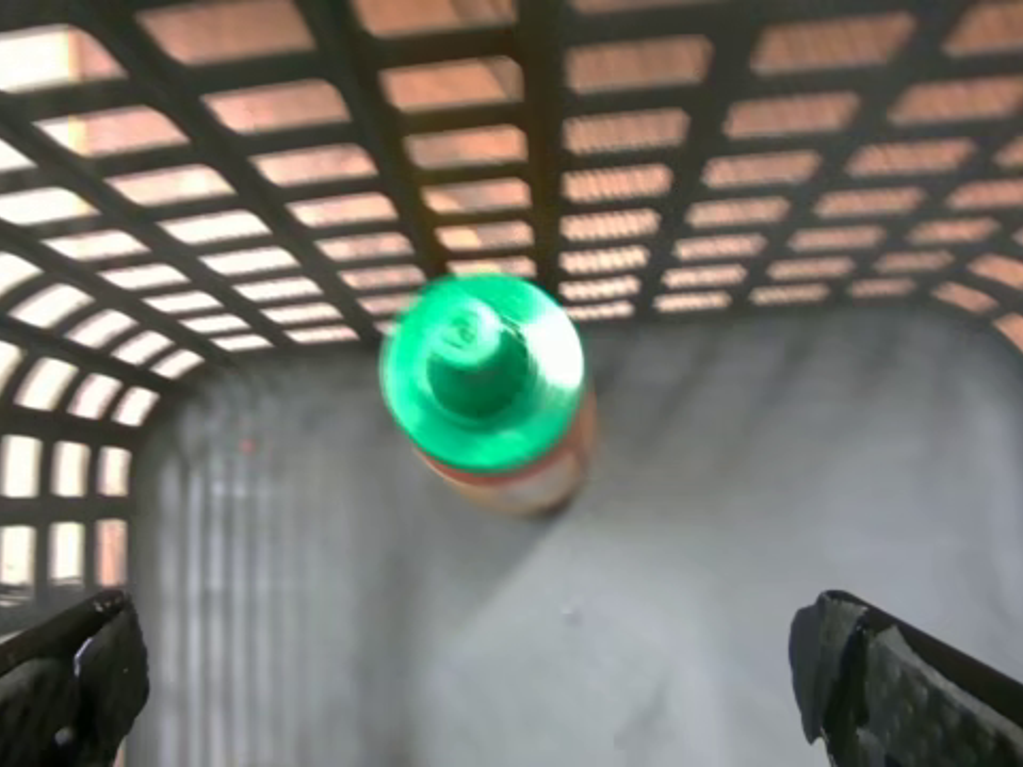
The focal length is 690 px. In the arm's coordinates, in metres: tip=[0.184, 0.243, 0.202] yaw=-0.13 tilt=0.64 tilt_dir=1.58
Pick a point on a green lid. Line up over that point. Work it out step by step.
Green lid: pixel (480, 369)
Where the gripper would land: (524, 552)
Gap right in the image ~ -0.004 m
Gap up in the image ~ 0.048 m
Image right, in the arm's axes = (cos(yaw), sin(yaw)) = (cos(-0.13), sin(-0.13)) = (0.992, -0.130)
Image up, in the arm's axes = (-sin(yaw), cos(yaw)) = (0.130, 0.992)
Move = gap right * image right + gap up * image up = -0.004 * (0.992, -0.130) + 0.048 * (0.130, 0.992) = (0.002, 0.048) m
Target = tip + move = (0.184, 0.243) + (0.002, 0.048) = (0.186, 0.291) m
Distance to move = sqrt(0.002**2 + 0.048**2) = 0.048 m
Lined up before moving (within 0.02 m)? 0.048 >= 0.02, so no
